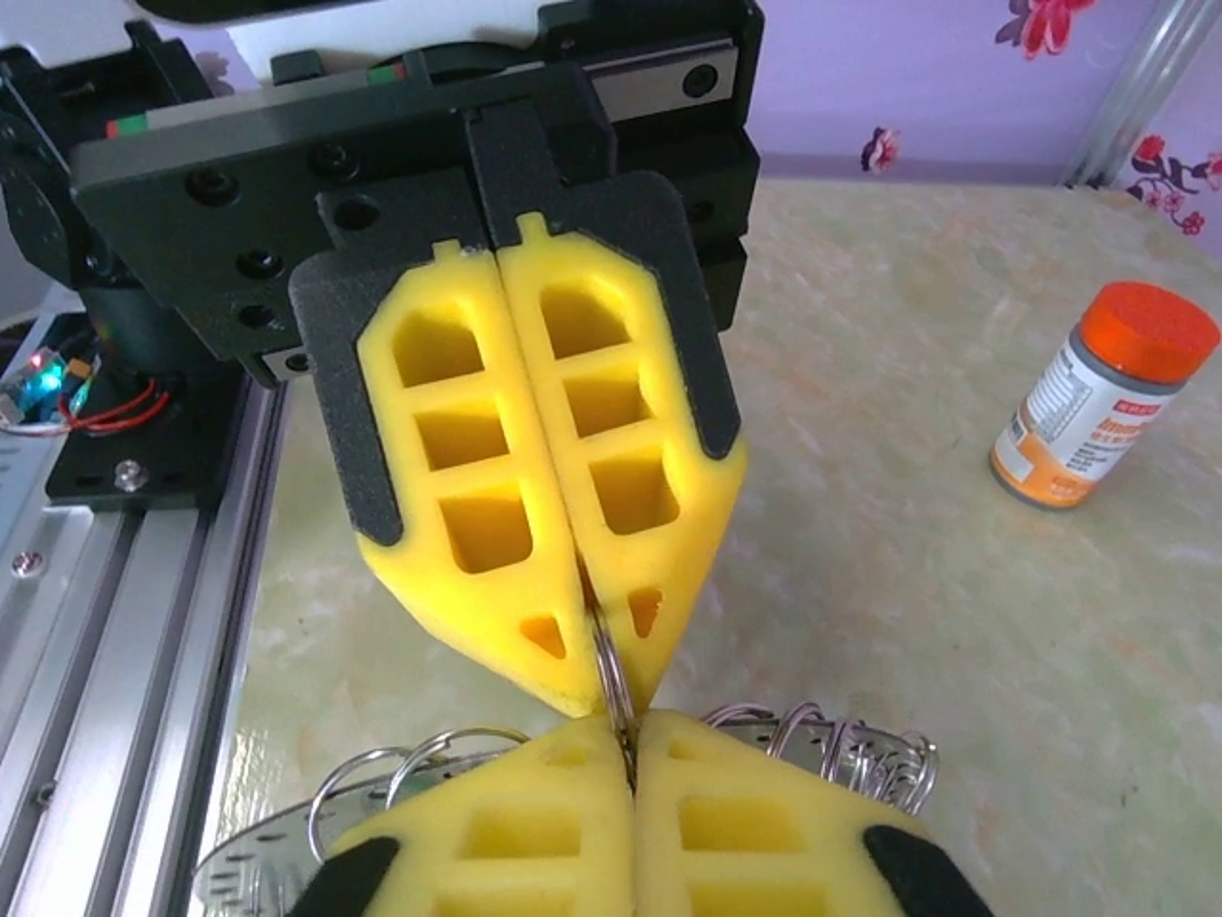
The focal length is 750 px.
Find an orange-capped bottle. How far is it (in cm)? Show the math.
Position in the image: (1142, 339)
Opposite edges: (1024, 497), (1176, 295)
Apparent size = √((1176 - 1024)² + (497 - 295)²) = 253 px
Physical size ≈ 11.4 cm
Distance from the camera = focal length × physical size / apparent size = 750 × 11.4 / 253 = 33.8 cm
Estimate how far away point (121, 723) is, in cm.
26.5
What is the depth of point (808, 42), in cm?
63.5
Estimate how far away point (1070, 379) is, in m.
0.345
